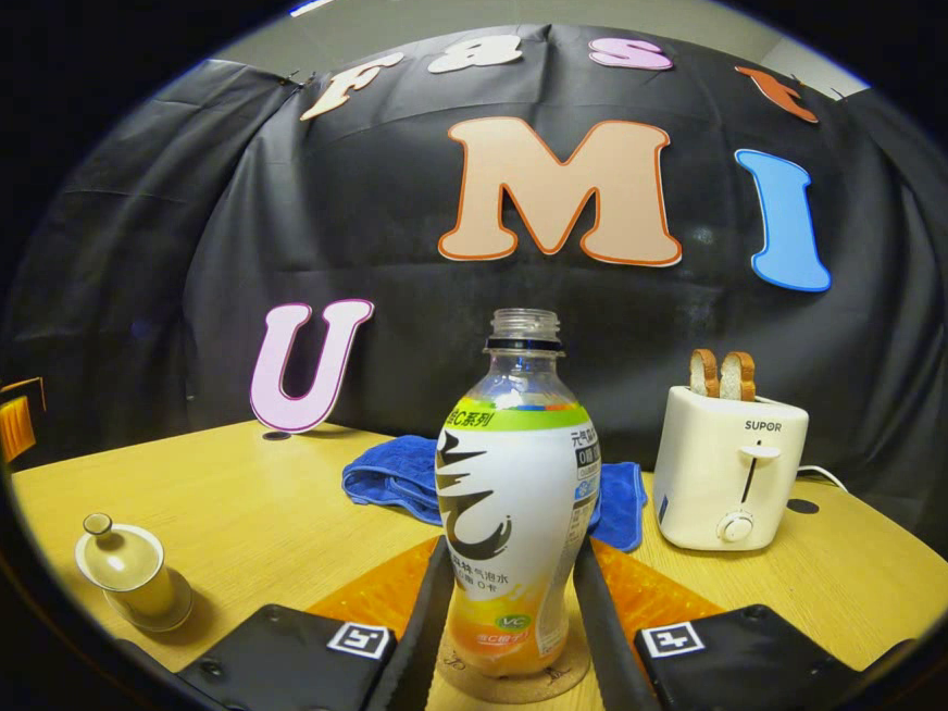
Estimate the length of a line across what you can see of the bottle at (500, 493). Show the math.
True size ≈ 5.7 cm
Opposite edges: (437, 493), (597, 493)
Apparent size = 597 - 437 = 160 px
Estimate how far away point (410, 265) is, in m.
0.565
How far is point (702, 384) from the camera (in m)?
0.368
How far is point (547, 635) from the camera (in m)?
0.129
